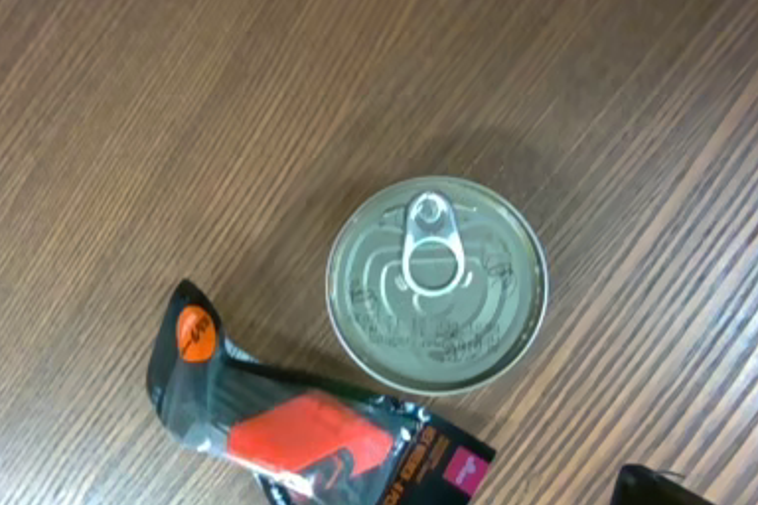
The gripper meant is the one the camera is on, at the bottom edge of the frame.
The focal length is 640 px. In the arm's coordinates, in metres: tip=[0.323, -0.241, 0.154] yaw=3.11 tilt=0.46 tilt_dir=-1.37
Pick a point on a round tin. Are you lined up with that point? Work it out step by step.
Round tin: pixel (435, 261)
Spot straight below the gripper: (345, 363)
Offset right in the picture: about 0.032 m
Offset up in the picture: about 0.037 m
Picture right, in the arm's axes = (cos(yaw), sin(yaw)) = (cos(3.11), sin(3.11)) = (-1.000, 0.032)
Picture up, in the arm's axes = (-sin(yaw), cos(yaw)) = (-0.032, -1.000)
Move = offset right * picture right + offset up * picture up = 0.032 * (-1.000, 0.032) + 0.037 * (-0.032, -1.000) = (-0.033, -0.036) m
Goal = tip + move = (0.323, -0.241) + (-0.033, -0.036) = (0.290, -0.277) m
Length of the move = sqrt((-0.033)^2 + (-0.036)^2) = 0.049 m
Lined up (within 0.02 m)? 0.049 >= 0.02, so no
